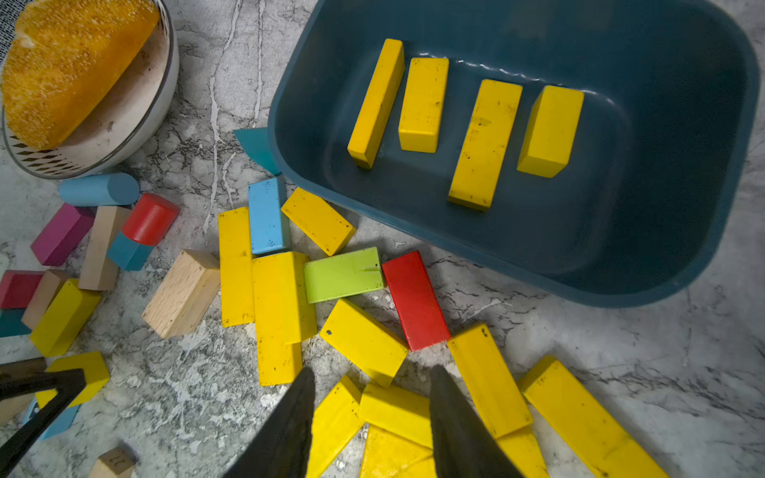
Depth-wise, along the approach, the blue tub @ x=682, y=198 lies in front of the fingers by 7 centimeters.
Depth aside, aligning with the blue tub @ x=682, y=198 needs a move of 16 centimeters to the right and 4 centimeters up.
